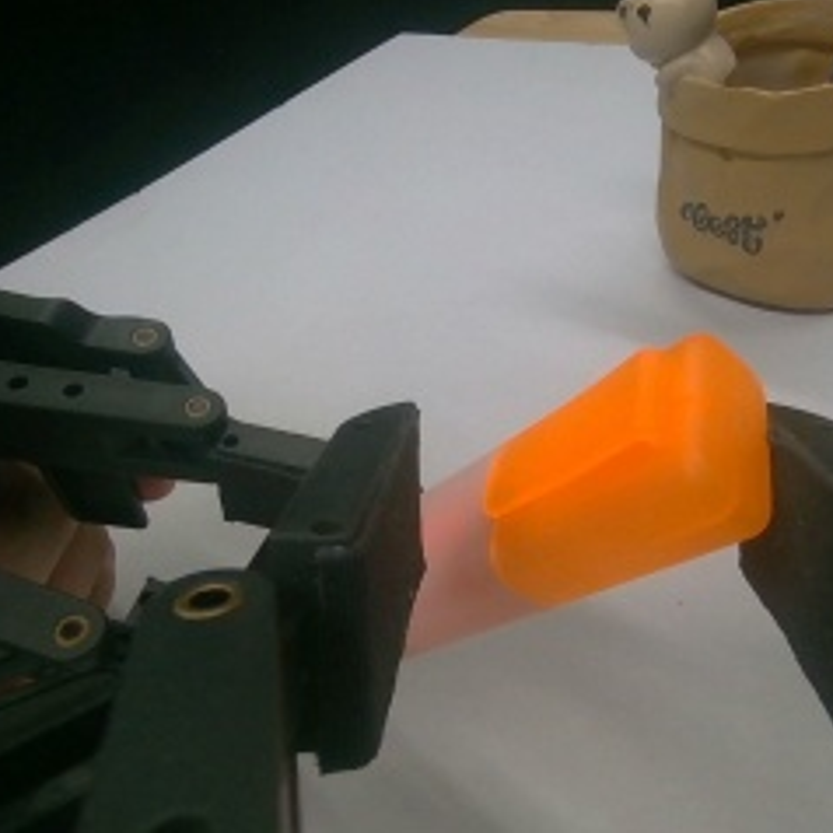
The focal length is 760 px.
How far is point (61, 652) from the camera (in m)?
0.113
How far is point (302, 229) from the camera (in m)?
0.397
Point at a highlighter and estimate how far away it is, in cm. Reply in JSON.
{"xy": [621, 488], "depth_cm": 8.5}
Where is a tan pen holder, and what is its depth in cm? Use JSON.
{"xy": [785, 145], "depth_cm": 21.3}
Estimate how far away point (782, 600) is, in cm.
8.7
